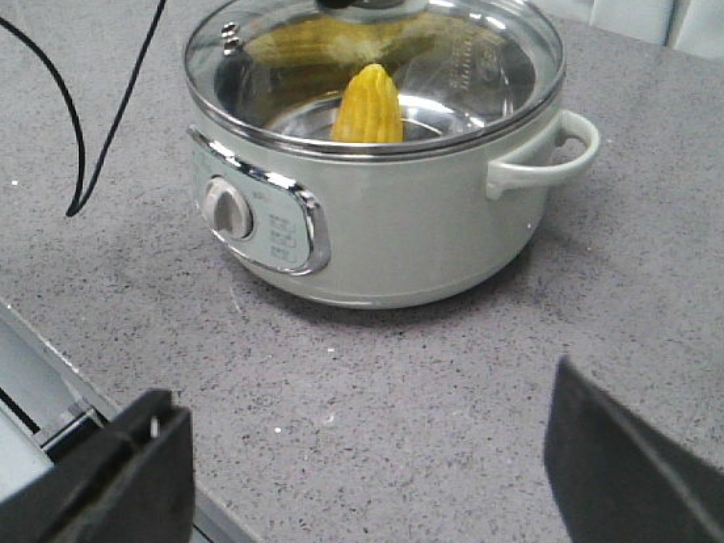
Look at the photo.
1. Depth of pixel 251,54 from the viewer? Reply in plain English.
Looks like 449mm.
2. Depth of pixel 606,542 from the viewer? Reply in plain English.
Looks like 94mm.
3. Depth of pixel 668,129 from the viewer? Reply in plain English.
Looks like 578mm.
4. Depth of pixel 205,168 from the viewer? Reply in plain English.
Looks like 382mm.
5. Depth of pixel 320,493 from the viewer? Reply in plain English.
Looks like 345mm.
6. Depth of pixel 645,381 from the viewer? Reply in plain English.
Looks like 391mm.
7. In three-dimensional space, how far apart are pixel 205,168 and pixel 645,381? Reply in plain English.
Roughly 291mm in a straight line.
